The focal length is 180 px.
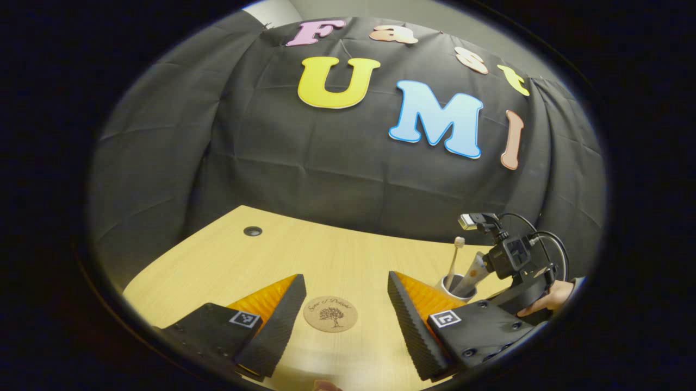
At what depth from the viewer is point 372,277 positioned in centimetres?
39.2

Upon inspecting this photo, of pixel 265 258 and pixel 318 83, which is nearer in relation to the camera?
pixel 265 258

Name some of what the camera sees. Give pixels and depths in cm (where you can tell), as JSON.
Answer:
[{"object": "coaster", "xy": [330, 313], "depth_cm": 25.8}, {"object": "cup", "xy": [455, 288]}, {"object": "black cloth wall", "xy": [326, 162], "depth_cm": 71.0}]

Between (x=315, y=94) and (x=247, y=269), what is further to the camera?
(x=315, y=94)

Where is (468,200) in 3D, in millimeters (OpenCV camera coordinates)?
(577, -4, 687)

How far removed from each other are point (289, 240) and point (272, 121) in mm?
596

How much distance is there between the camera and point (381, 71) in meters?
0.60

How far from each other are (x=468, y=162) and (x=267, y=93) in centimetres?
102.3

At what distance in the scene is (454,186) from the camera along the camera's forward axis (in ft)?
2.25

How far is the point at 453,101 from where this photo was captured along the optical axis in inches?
22.56

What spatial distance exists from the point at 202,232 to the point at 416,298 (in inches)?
22.55

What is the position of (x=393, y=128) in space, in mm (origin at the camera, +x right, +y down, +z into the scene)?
(195, -350, 665)

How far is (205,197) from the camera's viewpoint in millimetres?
737

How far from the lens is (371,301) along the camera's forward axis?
305 mm

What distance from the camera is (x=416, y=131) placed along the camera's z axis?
654 mm

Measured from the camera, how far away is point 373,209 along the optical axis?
75.0 cm

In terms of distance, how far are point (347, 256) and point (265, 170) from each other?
0.56 metres

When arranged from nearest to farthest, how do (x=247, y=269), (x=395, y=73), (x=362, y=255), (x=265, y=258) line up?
(x=247, y=269) → (x=265, y=258) → (x=362, y=255) → (x=395, y=73)
